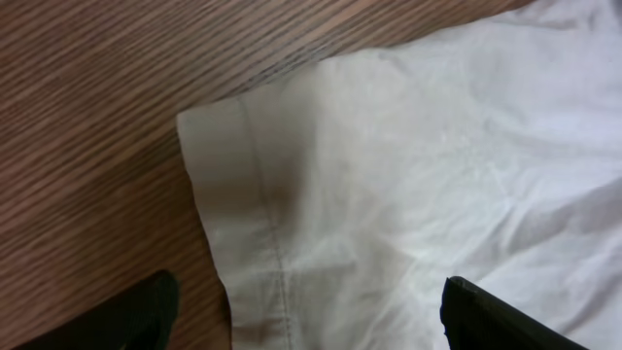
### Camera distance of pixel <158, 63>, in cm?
Depth: 14.0 cm.

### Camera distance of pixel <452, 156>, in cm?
Depth: 16.2 cm.

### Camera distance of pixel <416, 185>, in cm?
Depth: 16.1 cm.

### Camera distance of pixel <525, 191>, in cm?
Depth: 16.9 cm.

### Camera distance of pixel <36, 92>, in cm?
Depth: 13.6 cm.

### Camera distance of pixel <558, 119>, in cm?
Depth: 16.7 cm.

